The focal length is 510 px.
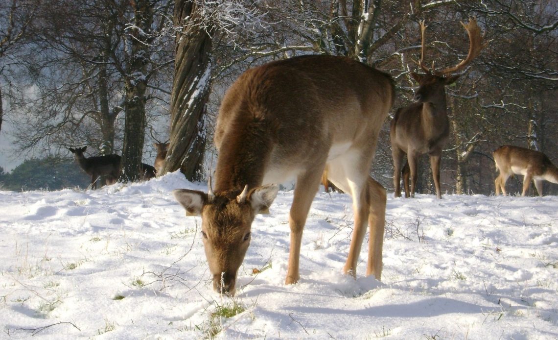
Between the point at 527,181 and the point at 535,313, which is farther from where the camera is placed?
the point at 527,181

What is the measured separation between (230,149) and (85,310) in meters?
1.51

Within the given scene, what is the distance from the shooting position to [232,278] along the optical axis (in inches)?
134

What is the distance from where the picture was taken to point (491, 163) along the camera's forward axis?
4075 centimetres

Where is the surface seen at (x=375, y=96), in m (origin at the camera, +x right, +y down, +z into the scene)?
(1.03, -0.78, 5.48)

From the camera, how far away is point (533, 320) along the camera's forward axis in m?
3.01

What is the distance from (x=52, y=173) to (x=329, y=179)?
170 feet

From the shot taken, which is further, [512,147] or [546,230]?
[512,147]

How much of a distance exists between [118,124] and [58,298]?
29.2 meters

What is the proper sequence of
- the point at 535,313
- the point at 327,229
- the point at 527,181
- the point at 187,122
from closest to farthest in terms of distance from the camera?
the point at 535,313, the point at 327,229, the point at 187,122, the point at 527,181

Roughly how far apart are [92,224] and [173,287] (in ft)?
9.82

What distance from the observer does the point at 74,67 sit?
1795 cm

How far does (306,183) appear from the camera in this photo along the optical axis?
4.41m

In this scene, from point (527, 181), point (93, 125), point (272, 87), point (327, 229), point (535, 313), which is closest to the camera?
point (535, 313)

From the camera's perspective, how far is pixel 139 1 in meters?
16.1

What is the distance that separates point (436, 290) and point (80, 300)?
275cm

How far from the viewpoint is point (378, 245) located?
16.6ft

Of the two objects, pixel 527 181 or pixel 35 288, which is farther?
pixel 527 181

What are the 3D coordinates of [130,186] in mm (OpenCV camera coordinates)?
(-2819, 321, 9734)

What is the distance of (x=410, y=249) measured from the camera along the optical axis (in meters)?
5.66

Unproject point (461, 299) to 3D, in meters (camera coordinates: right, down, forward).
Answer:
(1.27, 0.90, 3.55)

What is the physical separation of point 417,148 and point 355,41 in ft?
14.2

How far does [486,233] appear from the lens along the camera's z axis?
21.2ft
